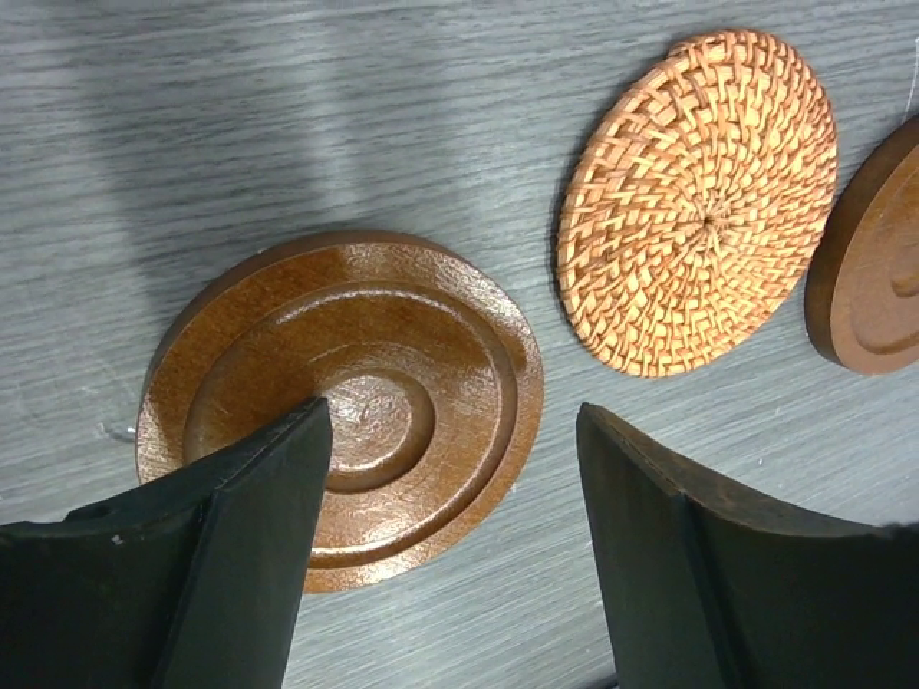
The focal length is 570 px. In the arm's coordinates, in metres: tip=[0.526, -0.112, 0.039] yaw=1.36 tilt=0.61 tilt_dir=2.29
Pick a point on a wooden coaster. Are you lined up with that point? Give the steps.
Wooden coaster: at (372, 388)
Spot straight below the gripper: (441, 397)
Gap right in the image ≈ -0.020 m
Gap up in the image ≈ 0.006 m
Image right, in the arm's axes = (cos(yaw), sin(yaw)) = (cos(1.36), sin(1.36)) = (0.209, 0.978)
Image up, in the arm's axes = (-sin(yaw), cos(yaw)) = (-0.978, 0.209)
Move = gap right × image right + gap up × image up = -0.020 × (0.209, 0.978) + 0.006 × (-0.978, 0.209) = (-0.010, -0.018) m
Target = tip + move = (0.526, -0.112) + (-0.010, -0.018) = (0.516, -0.130) m
Distance to move = √((-0.010)² + (-0.018)²) = 0.021 m
Lined up (within 0.02 m)? 0.021 ≥ 0.02, so no
